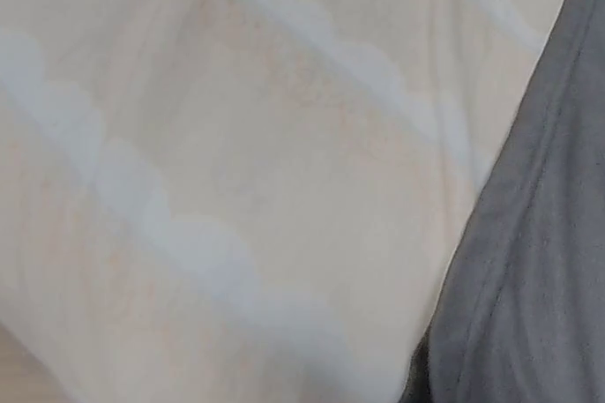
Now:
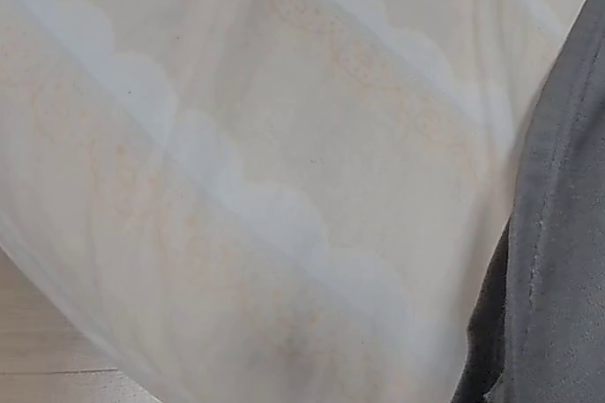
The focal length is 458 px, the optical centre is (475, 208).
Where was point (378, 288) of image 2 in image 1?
[315, 325]
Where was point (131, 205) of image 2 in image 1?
[58, 241]
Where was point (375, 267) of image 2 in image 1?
[311, 302]
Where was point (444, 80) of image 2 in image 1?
[394, 93]
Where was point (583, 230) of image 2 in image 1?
[548, 252]
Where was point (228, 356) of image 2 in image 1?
[160, 398]
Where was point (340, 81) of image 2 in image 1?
[277, 100]
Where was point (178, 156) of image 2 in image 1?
[103, 188]
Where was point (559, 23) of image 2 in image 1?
[527, 26]
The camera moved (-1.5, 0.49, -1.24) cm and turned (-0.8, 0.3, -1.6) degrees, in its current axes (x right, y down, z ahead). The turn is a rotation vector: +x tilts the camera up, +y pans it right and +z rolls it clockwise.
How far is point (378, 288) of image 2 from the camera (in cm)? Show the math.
Match in image 1: (315, 325)
Lens distortion: too large to triangulate
Depth by eye ≈ 12.1 cm
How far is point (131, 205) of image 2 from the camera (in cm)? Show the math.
Match in image 1: (58, 241)
Lens distortion: too large to triangulate
Depth by eye ≈ 9.9 cm
